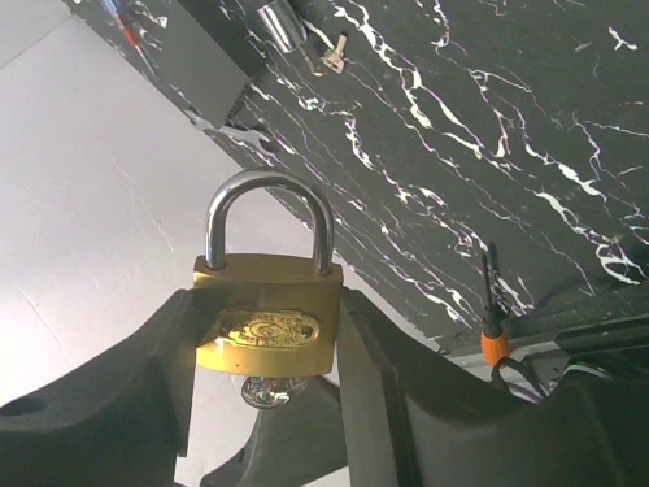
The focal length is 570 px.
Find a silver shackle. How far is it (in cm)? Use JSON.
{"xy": [248, 179], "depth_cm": 13.8}
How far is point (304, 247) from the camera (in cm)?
80.3
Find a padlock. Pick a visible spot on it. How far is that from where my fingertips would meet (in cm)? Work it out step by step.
Where the fingertips would meet: at (249, 297), depth ≈ 14.9 cm
Padlock: at (268, 295), depth ≈ 13.8 cm
Forward = object depth - fingertip depth = 13.8 - 14.9 = -1.1 cm
Right of the fingertips ≈ 0.5 cm
Down from the fingertips ≈ -0.2 cm
Total distance = sqrt(forward^2 + right^2 + down^2) = sqrt((-1.1)^2 + 0.5^2 + (-0.2)^2) = 1.2 cm
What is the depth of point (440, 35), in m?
0.344
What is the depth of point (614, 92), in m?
0.287
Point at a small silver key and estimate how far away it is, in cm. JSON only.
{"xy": [332, 61], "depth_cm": 44.2}
